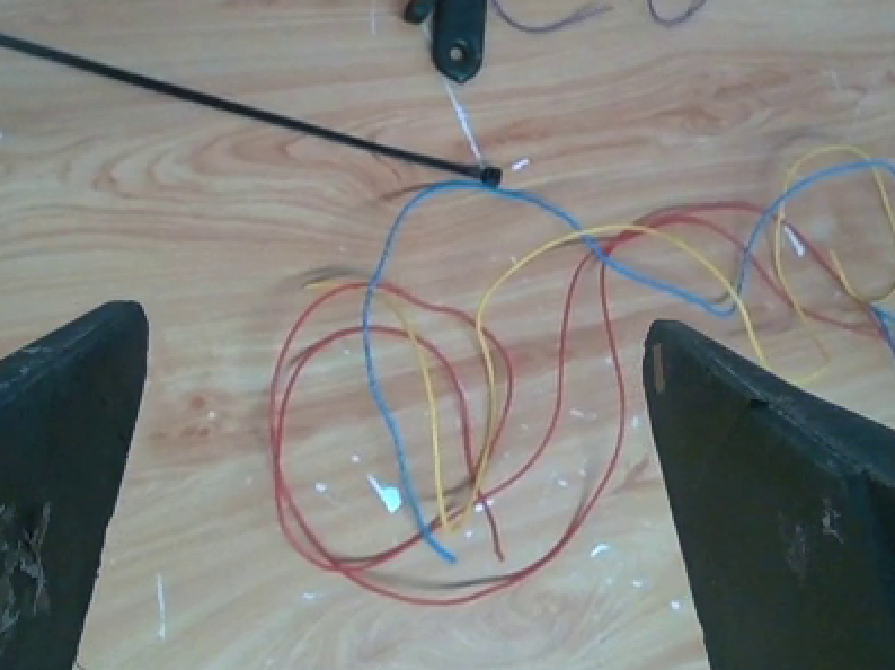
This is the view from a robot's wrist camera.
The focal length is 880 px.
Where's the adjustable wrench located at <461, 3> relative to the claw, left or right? Right, judging by the image.
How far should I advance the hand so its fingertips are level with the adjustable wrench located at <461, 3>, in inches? Estimated 10.3 in.
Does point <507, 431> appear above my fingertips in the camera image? No.
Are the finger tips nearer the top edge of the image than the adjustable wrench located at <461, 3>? No.
